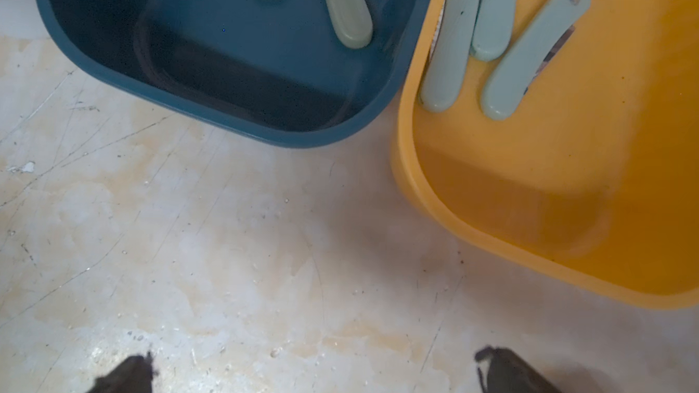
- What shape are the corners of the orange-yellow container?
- The corners of the orange-yellow container are rounded.
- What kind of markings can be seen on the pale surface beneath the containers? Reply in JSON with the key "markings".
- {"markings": "scratches"}
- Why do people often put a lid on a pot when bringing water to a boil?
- A lid traps heat, so the water boils sooner.
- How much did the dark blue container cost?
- The photo can't show what the dark blue container cost, so I can't tell.
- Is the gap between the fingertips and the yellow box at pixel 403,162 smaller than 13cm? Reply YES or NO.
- YES
